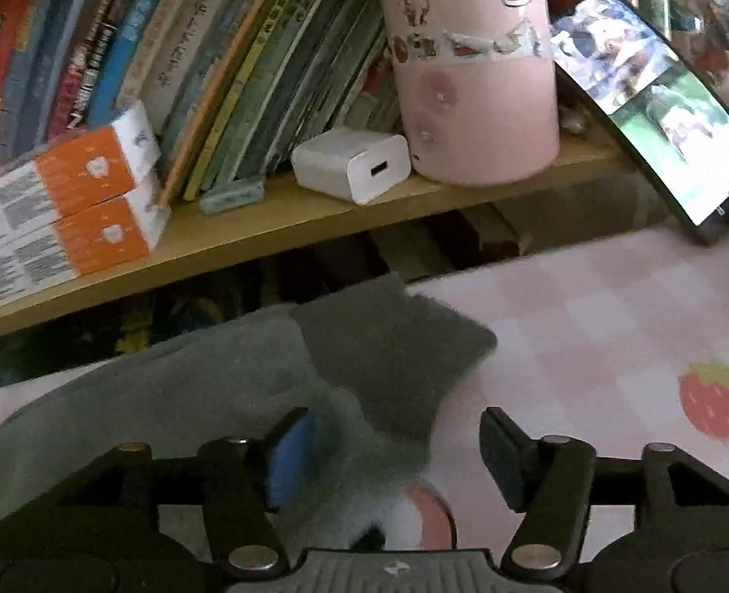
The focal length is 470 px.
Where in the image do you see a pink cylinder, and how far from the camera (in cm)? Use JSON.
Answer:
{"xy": [468, 42], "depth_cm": 18.8}

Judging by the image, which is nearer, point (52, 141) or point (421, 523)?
point (421, 523)

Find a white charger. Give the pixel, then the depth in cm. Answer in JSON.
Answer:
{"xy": [356, 168], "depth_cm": 23.5}

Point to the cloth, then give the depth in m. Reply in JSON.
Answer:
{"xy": [636, 326], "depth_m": 0.190}

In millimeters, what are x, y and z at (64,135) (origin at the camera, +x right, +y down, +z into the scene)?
(-185, -98, 241)

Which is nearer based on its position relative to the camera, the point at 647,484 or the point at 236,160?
the point at 647,484

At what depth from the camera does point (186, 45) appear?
0.247 metres

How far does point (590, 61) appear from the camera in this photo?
230 millimetres

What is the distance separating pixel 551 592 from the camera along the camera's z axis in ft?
0.154

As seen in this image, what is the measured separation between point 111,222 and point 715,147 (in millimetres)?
348

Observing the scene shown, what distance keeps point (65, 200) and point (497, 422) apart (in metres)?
0.250

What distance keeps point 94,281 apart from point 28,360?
159 mm

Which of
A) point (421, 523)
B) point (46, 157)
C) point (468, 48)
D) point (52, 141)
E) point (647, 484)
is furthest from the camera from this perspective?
point (52, 141)

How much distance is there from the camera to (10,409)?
0.238 metres

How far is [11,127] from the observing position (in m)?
0.247

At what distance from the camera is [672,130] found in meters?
0.219

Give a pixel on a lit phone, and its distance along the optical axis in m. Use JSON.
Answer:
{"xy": [661, 113], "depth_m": 0.220}

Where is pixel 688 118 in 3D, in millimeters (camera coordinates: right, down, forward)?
(184, -103, 216)

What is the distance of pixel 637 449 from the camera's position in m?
0.146

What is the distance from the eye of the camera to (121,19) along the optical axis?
22.2 centimetres

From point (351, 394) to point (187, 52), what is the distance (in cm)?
22.4
